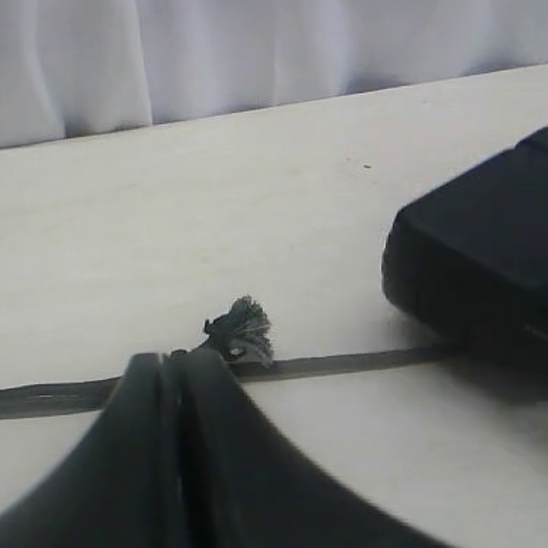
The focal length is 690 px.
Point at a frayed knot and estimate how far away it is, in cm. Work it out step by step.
Position in the image: (242, 329)
Edges: (204, 327), (268, 332)
Size in the image = √((268 − 204)² + (332 − 327)²) = 64 px
Real size ≈ 3.7 cm
Depth = focal length × real size / size in the image = 690 × 3.7 / 64 = 39.9 cm
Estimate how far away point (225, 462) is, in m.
0.08
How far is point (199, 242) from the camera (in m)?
0.49
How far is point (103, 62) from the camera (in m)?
0.62
